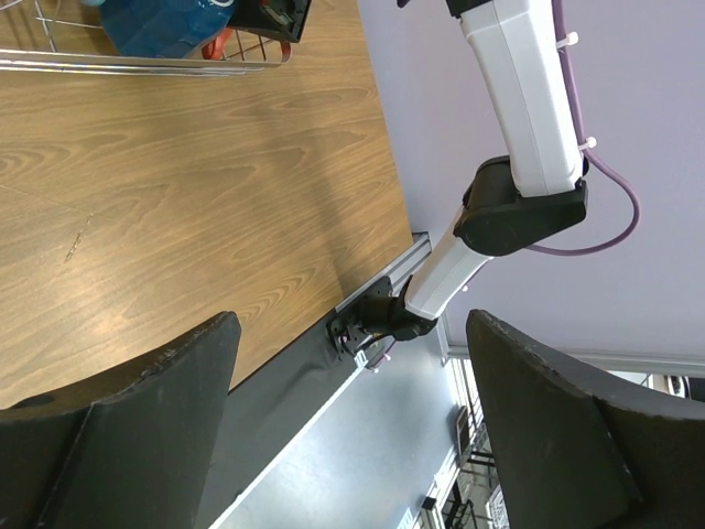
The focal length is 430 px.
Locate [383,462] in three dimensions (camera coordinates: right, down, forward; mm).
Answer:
(51, 361, 796)

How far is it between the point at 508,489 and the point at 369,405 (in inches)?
26.93

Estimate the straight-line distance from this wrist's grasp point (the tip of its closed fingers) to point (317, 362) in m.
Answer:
0.53

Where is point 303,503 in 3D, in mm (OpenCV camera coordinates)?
(-76, 340, 617)

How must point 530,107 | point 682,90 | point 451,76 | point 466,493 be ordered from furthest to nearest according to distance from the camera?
point 466,493 → point 451,76 → point 682,90 → point 530,107

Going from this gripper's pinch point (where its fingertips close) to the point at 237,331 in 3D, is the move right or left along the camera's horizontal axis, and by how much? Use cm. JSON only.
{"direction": "left", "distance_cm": 4.0}

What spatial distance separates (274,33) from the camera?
402mm

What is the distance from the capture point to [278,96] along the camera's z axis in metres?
0.62

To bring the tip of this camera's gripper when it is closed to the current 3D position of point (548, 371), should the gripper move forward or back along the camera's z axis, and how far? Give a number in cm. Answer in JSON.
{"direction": "back", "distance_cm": 6.0}

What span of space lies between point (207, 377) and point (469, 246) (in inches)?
15.88

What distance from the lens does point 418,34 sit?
829mm

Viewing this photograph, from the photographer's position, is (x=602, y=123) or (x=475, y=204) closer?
(x=475, y=204)

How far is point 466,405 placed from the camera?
1.13m

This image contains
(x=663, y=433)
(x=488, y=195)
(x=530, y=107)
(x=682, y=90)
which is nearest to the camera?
(x=663, y=433)

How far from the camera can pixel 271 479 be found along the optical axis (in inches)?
22.43

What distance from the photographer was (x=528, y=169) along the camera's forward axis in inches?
16.10

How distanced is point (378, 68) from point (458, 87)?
177 millimetres

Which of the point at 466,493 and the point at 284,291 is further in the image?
the point at 466,493

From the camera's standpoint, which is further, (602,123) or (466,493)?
(466,493)

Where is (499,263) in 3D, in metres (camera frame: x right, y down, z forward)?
(0.310, -0.008, 0.930)

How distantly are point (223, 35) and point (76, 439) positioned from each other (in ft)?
1.66

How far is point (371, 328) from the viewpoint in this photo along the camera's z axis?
717 millimetres

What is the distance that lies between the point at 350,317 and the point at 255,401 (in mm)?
224

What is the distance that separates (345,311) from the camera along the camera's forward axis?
718 millimetres

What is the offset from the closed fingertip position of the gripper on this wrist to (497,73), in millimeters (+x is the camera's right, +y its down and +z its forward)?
(119, -179, 206)

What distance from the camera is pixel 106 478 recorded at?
0.236 feet

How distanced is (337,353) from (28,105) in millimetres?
501
